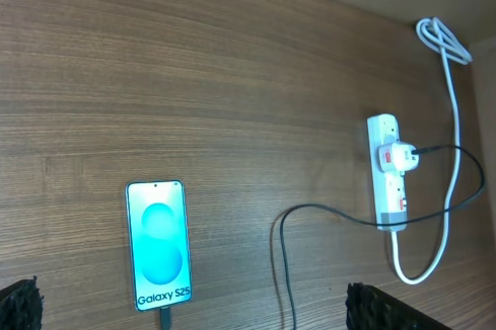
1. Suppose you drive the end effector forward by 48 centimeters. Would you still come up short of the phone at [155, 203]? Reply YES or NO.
NO
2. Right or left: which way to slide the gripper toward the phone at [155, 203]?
left
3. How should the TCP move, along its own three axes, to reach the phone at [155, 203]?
left 5.2 centimeters, down 11.9 centimeters, forward 26.5 centimeters
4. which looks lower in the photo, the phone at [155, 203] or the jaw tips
the jaw tips
